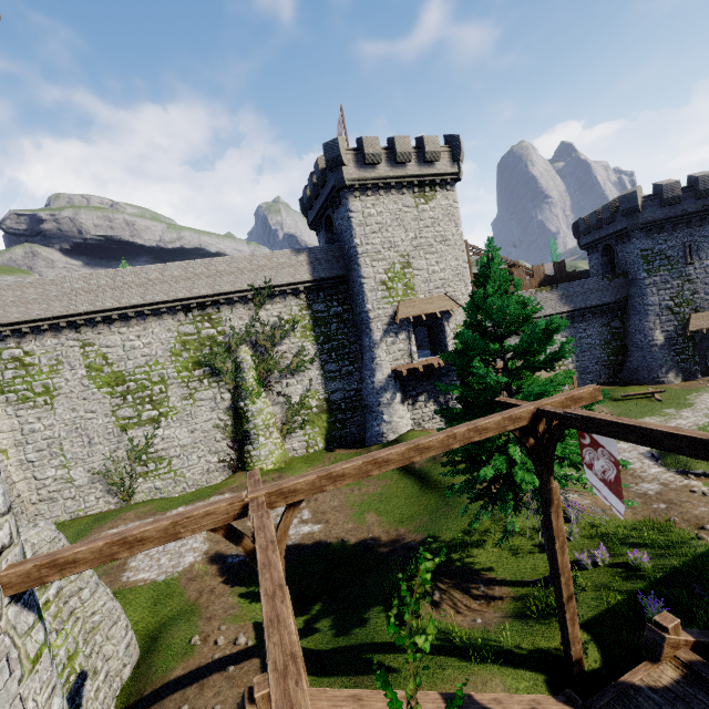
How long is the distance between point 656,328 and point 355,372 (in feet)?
88.9

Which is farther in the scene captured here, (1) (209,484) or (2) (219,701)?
(1) (209,484)

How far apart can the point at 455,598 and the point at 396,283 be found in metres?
21.0

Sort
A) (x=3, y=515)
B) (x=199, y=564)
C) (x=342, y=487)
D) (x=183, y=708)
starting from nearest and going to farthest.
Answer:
1. (x=3, y=515)
2. (x=183, y=708)
3. (x=199, y=564)
4. (x=342, y=487)

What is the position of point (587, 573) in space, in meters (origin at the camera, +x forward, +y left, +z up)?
(11.78, -7.75, -7.27)

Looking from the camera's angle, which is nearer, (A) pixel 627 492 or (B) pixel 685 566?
(B) pixel 685 566

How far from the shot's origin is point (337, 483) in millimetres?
6297

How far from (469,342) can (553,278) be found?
28.0m

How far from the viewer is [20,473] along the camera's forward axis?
75.1 ft

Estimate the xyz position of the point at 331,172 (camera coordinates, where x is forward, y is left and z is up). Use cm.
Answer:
(2636, 169, 1355)

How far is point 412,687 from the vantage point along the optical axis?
7.25 feet

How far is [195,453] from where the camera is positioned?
26.2 meters

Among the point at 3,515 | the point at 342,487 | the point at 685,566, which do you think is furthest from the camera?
the point at 342,487

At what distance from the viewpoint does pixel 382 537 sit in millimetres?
16734

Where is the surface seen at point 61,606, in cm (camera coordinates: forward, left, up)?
(1020, 843, -725)

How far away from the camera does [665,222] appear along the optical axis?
3019 centimetres

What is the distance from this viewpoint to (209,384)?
26391 millimetres

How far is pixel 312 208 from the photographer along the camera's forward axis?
3306 cm

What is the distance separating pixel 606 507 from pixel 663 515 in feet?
6.18

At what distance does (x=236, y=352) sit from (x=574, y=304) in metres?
30.4

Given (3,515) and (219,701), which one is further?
(219,701)

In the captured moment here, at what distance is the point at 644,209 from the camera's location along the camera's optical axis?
30.3 m

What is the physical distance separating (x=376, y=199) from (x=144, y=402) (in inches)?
887
